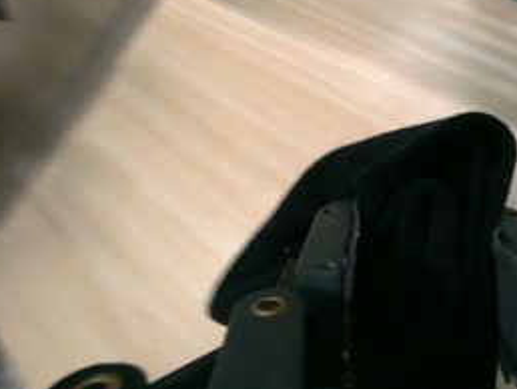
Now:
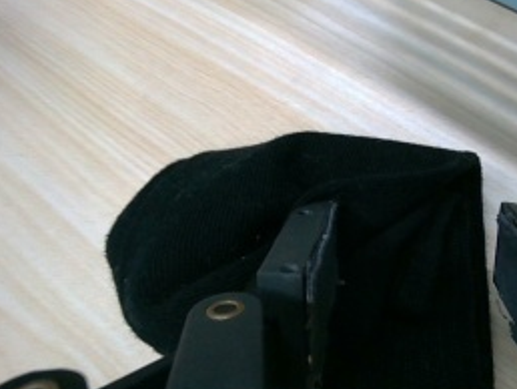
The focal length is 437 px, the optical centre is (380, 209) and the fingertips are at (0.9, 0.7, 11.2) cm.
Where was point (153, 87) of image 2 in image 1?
[271, 121]
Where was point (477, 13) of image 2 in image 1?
out of view
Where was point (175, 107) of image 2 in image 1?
[291, 138]
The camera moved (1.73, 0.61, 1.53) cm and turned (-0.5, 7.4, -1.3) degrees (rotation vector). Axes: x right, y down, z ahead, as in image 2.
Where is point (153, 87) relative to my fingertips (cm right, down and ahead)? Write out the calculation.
Same point in image 1: (271, 121)
Lens distortion: small
Without the rotation = (271, 121) rotated by (0.5, -7.4, 1.3) degrees = (211, 110)
Shift in x = 211 - 153 = 58 px
Pixels from centre = 211 - 380 = -169 px
Depth = (focal length * move right - pixels from centre * move ahead) / shift = (437 * 1.73 - (-169) * 1.53) / 58 = (756.01 - (-258.57)) / 58 = 1014.58 / 58 = 17.5 cm
Right of the camera = (x - centre x) * depth / focal length = (153 - 380) * 17.5 / 437 = -9.1 cm
Down from the camera = (y - centre y) * depth / focal length = (87 - 209) * 17.5 / 437 = -4.9 cm
Offset = (right, down, depth) - fingertips = (-9.1, -4.9, 17.5) - (0.9, 0.7, 11.2) = (-10.0, -5.6, 6.3) cm
Between the fingers? no
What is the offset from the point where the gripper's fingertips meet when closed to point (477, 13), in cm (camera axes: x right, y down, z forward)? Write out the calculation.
Same point in image 1: out of view, so can't triangulate
Depth by eye: about 14.9 cm
Right of the camera = (x - centre x) * depth / focal length = (477 - 380) * 14.9 / 437 = 3.3 cm
Down from the camera = (y - centre y) * depth / focal length = (13 - 209) * 14.9 / 437 = -6.7 cm
Offset = (right, down, depth) - fingertips = (3.3, -6.7, 14.9) - (0.9, 0.7, 11.2) = (2.4, -7.4, 3.7) cm
Between the fingers? no
